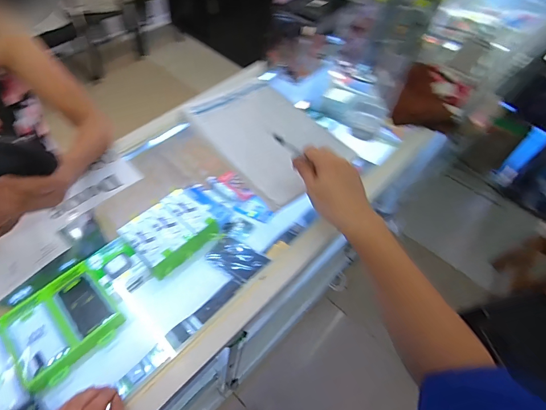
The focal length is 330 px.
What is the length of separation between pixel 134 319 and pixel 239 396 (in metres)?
0.875

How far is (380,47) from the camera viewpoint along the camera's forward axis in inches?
26.92

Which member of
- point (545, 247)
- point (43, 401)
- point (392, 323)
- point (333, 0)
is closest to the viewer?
point (392, 323)

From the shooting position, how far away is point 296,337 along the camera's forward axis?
4.195ft

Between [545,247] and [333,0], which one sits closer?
[333,0]

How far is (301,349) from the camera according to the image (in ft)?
4.125

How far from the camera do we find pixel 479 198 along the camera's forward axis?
199.4cm

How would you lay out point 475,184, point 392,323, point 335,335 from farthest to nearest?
point 475,184
point 335,335
point 392,323

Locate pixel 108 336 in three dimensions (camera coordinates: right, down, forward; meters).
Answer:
(-0.334, 0.264, 0.625)

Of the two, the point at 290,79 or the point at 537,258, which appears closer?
the point at 290,79

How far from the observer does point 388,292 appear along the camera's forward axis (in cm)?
46.2

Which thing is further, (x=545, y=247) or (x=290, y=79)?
(x=545, y=247)

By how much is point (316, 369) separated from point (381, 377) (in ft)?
0.761

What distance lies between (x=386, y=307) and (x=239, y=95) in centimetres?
47.7

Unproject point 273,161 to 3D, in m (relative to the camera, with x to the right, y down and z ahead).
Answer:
(-0.004, -0.078, 0.594)

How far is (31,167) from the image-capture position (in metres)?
0.340

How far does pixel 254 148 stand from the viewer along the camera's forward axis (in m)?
0.620

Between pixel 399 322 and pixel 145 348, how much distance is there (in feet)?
1.597

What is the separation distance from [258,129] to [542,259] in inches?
65.11

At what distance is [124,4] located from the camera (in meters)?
2.306

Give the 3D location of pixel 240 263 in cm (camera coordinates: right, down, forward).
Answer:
(-7.8, 13.4, 75.2)

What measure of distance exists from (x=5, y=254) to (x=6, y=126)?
0.262 m

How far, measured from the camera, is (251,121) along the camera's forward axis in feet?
2.162
